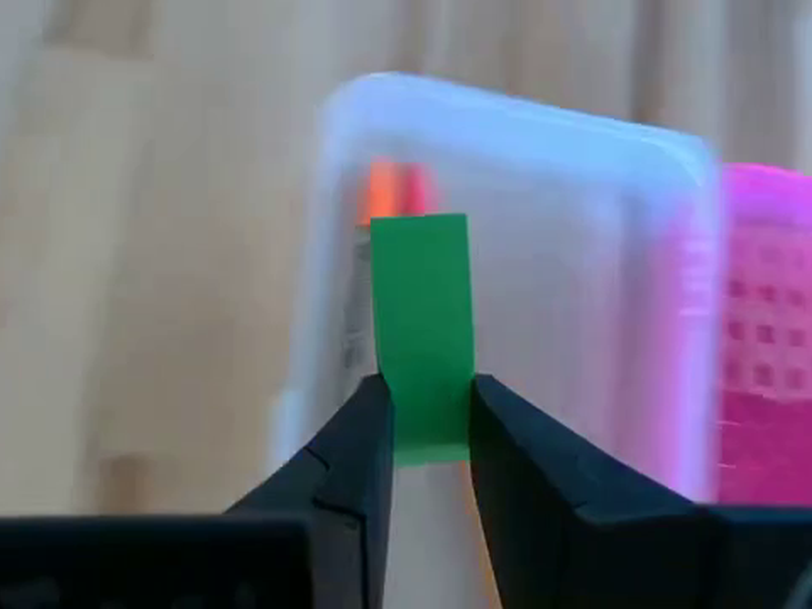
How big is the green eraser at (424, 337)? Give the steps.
True size ≈ 4.4 cm
Edge pixels: (418, 217), (431, 462)
Size in pixels = √((431 − 418)² + (462 − 217)²) = 245 px
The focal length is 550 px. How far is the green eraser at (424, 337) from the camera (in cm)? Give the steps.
Depth = focal length × true size ÷ size in pixels = 550 × 4.4 ÷ 245 = 9.9 cm
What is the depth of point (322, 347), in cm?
18.9
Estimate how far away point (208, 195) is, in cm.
18.3
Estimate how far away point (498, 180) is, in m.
0.204
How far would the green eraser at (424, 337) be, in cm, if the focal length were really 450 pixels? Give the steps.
Depth = focal length × true size ÷ size in pixels = 450 × 4.4 ÷ 245 = 8.1 cm
